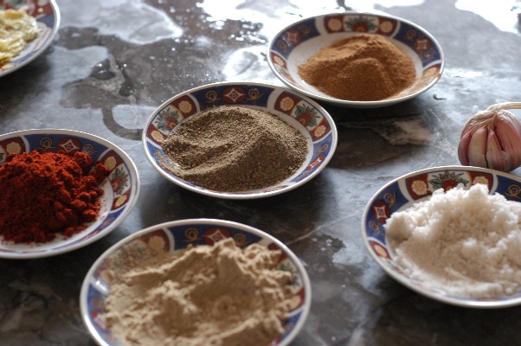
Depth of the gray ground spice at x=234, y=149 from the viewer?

22.8 inches

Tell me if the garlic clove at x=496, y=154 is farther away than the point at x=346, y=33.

nope

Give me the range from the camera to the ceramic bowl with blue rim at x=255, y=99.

24.8 inches

